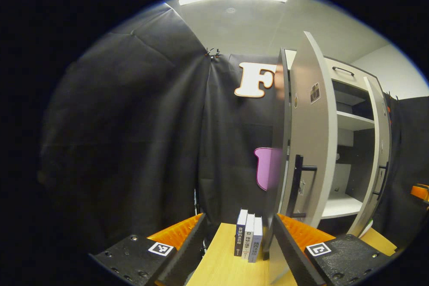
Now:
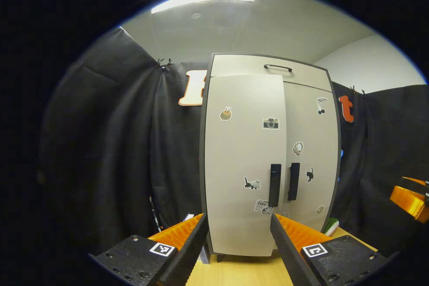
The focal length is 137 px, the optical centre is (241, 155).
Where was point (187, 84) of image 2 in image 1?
[242, 76]
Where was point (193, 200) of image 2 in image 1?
[239, 196]
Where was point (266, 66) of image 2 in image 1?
[334, 68]
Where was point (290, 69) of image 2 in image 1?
[352, 74]
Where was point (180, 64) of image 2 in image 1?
[230, 56]
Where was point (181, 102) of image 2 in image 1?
[237, 92]
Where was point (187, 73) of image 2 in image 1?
[241, 64]
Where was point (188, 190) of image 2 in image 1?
[239, 184]
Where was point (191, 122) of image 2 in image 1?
[246, 114]
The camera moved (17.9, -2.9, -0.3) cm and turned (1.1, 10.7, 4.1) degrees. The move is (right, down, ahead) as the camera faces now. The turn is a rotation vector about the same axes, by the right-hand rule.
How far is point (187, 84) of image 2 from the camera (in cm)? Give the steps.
In image 1: (242, 76)
Lens distortion: too large to triangulate
Depth ≈ 72.5 cm
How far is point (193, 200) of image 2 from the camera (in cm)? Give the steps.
In image 1: (239, 196)
Lens distortion: too large to triangulate
Depth ≈ 78.8 cm
